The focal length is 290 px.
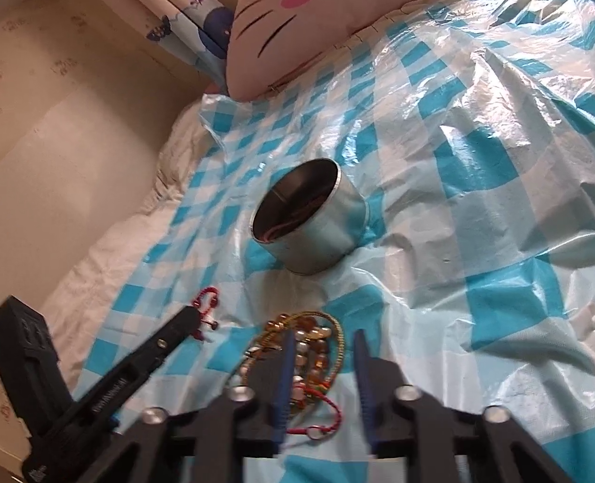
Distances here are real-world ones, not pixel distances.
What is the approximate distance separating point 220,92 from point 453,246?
100.2 cm

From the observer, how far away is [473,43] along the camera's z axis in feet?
0.783

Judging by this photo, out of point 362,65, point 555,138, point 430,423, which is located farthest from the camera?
point 362,65

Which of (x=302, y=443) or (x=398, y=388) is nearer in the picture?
(x=398, y=388)

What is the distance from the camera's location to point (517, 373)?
8.4 centimetres

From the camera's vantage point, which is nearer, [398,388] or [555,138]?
[398,388]

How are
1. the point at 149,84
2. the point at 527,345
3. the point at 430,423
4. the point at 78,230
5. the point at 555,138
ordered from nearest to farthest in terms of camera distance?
the point at 430,423, the point at 527,345, the point at 555,138, the point at 78,230, the point at 149,84

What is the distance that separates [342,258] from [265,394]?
0.168m

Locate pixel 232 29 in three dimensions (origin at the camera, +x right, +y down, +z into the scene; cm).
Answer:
(-23.5, -72.1, 77.4)

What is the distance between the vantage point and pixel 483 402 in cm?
8.7

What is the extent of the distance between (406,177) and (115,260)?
1.766 ft

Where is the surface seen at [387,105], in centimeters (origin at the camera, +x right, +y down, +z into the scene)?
(10.5, -16.9, 31.5)

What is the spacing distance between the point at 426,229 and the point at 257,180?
0.324 metres

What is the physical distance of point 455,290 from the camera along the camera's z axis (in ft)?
0.482

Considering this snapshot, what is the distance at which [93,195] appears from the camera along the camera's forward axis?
2.536 feet

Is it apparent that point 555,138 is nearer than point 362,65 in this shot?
Yes

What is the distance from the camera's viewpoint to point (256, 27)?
28.20 inches

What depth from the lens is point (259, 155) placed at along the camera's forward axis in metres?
0.578

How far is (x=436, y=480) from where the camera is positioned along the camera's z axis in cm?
3.9

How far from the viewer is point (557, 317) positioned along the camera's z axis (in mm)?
80

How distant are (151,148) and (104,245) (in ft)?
1.770

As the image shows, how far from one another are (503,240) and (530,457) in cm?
13.6

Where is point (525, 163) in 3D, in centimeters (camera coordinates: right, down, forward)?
(14.6, -5.6, 14.1)
